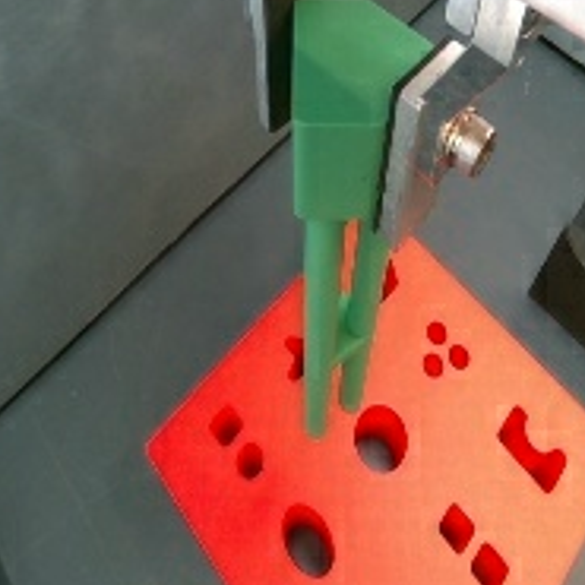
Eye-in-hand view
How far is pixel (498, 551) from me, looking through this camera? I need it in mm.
304 millimetres.
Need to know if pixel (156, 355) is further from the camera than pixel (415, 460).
Yes.
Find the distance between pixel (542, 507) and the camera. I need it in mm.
312 millimetres.
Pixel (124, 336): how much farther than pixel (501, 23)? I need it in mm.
324 millimetres.
